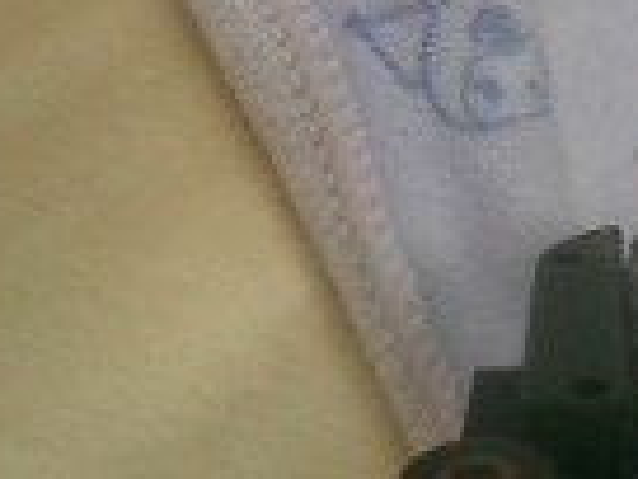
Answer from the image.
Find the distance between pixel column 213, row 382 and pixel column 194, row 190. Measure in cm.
Around 2.2 centimetres.
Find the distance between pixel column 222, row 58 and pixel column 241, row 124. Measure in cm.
Around 0.7 centimetres.
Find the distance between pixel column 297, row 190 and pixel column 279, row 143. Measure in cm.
Around 0.5 centimetres.
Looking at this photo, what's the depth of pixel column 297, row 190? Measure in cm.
Looks like 10.1 centimetres.
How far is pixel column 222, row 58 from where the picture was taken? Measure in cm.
About 10.5 centimetres.
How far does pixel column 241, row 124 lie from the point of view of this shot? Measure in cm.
Pixel column 241, row 124 sits about 10.6 centimetres away.
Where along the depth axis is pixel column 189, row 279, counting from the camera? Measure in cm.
Its depth is about 11.9 centimetres.
